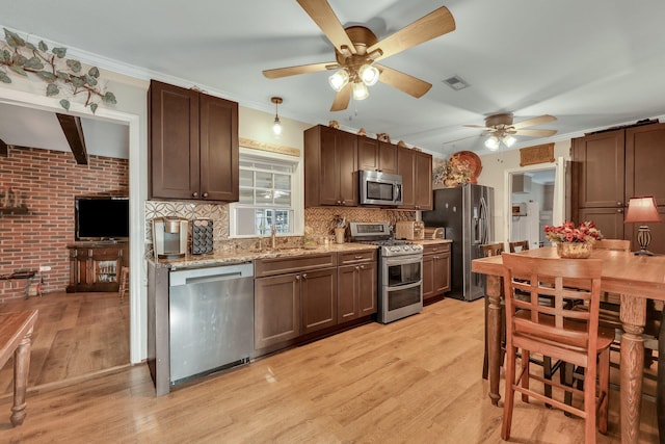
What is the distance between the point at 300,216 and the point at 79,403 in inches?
99.6

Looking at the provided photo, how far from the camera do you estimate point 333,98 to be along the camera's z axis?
10.5 ft

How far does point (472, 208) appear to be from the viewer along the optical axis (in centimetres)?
457

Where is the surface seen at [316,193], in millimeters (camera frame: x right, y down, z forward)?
(-196, -341, 3541)

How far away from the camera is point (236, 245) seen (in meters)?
3.16

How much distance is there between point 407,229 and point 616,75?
2.79 meters

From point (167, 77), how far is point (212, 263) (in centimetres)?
184

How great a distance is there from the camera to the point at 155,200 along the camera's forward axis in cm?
260

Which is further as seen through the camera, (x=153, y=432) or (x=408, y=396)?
(x=408, y=396)

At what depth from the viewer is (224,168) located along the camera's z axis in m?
2.80

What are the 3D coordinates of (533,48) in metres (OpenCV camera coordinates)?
(1.59, -1.37, 2.30)

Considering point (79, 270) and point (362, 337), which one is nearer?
point (362, 337)

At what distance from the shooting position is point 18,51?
2.13 m

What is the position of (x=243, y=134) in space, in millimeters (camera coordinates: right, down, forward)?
(-986, -968, 3229)

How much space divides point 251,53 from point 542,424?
3321 millimetres

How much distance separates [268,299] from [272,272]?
0.25 m

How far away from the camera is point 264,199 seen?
3.52m

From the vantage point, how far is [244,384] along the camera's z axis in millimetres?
2260

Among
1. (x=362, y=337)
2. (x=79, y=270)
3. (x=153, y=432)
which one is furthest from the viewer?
(x=79, y=270)

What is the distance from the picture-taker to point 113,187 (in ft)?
18.3

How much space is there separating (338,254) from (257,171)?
1.38 metres

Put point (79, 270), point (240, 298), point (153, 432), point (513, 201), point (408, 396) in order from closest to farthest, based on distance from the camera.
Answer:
point (153, 432)
point (408, 396)
point (240, 298)
point (79, 270)
point (513, 201)

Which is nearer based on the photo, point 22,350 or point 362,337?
point 22,350
